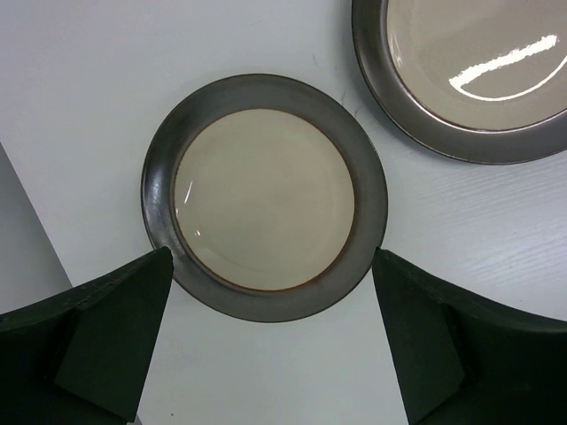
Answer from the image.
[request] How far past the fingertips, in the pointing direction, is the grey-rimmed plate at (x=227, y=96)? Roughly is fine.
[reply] 7 inches
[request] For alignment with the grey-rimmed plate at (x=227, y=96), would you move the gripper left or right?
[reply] left
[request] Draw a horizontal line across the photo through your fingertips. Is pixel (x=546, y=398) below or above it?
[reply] below
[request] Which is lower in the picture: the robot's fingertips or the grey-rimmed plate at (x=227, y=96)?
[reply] the robot's fingertips
